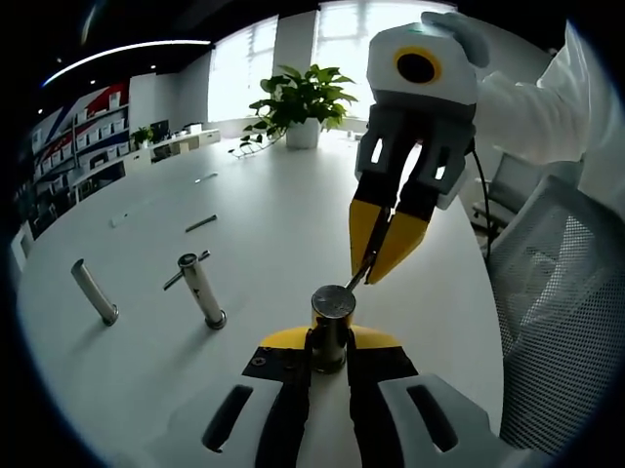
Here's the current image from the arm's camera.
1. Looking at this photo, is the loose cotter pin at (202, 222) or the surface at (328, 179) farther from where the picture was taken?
The surface at (328, 179)
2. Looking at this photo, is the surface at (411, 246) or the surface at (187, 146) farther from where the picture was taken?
The surface at (187, 146)
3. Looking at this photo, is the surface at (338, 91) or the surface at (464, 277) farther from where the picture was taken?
The surface at (338, 91)
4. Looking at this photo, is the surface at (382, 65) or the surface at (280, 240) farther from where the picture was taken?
The surface at (280, 240)
